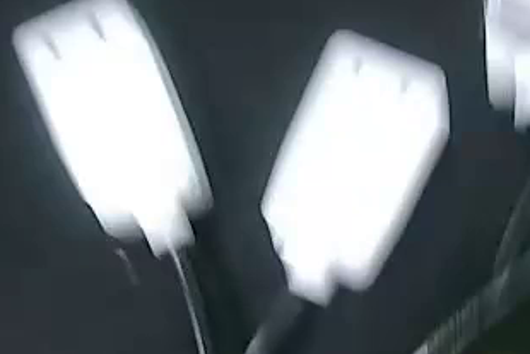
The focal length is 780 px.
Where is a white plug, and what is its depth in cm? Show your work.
Pixel: (91, 60)
Edges: (65, 4), (172, 246)
Span in the image = sqrt((172 - 65)**2 + (246 - 4)**2) = 265 px
Real span ~ 7.3 cm
Distance = focal length * real span / span in the image = 780 * 7.3 / 265 = 21.5 cm
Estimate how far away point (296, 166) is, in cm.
20.7
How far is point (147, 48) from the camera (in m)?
0.212
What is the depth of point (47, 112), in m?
0.215
